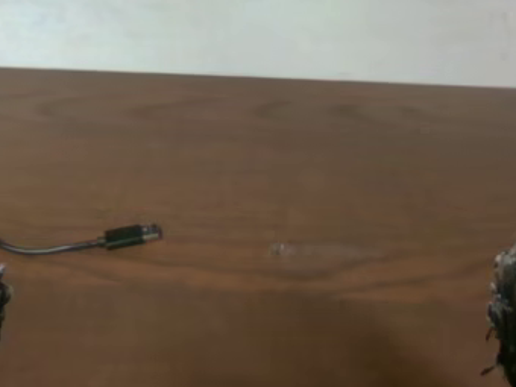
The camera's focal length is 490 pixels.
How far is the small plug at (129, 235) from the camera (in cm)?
36.1
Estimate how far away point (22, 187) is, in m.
0.426
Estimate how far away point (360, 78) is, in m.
0.625
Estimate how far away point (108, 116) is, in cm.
53.7
